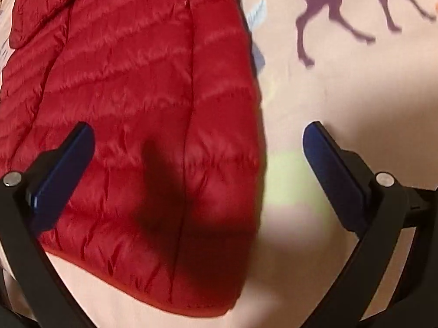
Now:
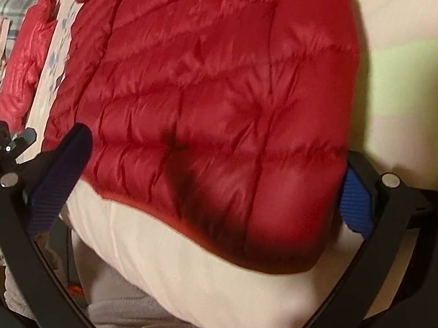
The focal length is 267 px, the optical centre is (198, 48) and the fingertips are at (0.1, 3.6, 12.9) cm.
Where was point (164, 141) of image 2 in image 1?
[93, 213]
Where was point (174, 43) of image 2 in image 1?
[101, 125]
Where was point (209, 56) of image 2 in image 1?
[132, 146]
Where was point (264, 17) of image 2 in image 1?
[181, 121]
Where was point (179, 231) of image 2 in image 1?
[111, 284]
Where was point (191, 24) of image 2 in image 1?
[116, 110]
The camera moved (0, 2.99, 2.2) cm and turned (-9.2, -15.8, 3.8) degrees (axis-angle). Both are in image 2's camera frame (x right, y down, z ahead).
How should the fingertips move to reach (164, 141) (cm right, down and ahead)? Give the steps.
Match in image 1: (93, 213)
Lens distortion: too large to triangulate
Depth by eye ≈ 13.5 cm
Right of the camera ≈ -1.8 cm
Down from the camera ≈ 5.0 cm
From the fingertips = (right, down, depth) - fingertips = (-1.8, 5.0, 13.5) - (0.1, 3.6, 12.9) = (-1.9, 1.4, 0.6) cm
Is that point where the fingertips would close? maybe
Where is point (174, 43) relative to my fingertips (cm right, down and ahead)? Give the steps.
Match in image 1: (101, 125)
Lens distortion: too large to triangulate
Depth by eye ≈ 16.3 cm
Right of the camera = (x - centre x) * depth / focal length = (174 - 198) * 16.3 / 267 = -1.5 cm
Down from the camera = (y - centre y) * depth / focal length = (43 - 48) * 16.3 / 267 = -0.3 cm
From the fingertips = (right, down, depth) - fingertips = (-1.5, -0.3, 16.3) - (0.1, 3.6, 12.9) = (-1.6, -3.9, 3.4) cm
Is that point where the fingertips would close? no
